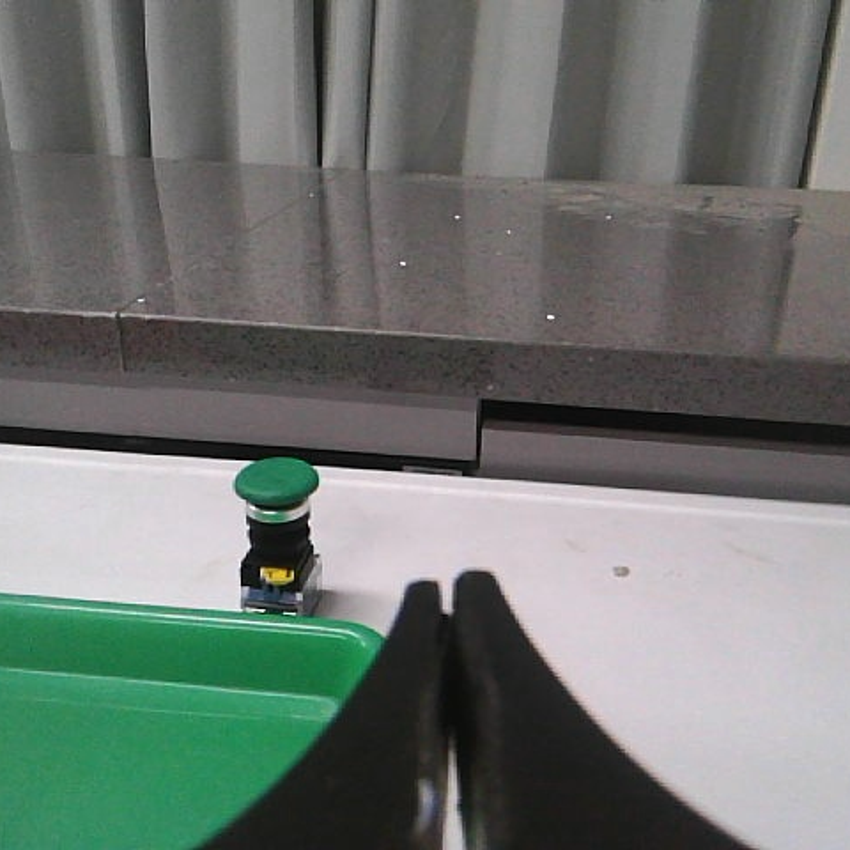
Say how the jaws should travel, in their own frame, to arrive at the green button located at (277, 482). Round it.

8 cm to the left, 10 cm down, 26 cm forward

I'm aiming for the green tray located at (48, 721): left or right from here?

left

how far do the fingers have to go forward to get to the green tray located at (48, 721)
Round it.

19 cm

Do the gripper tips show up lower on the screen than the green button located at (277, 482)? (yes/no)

yes

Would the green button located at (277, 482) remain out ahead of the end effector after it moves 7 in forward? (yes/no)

yes

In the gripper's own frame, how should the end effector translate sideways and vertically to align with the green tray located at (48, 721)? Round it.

17 cm to the left, 18 cm down

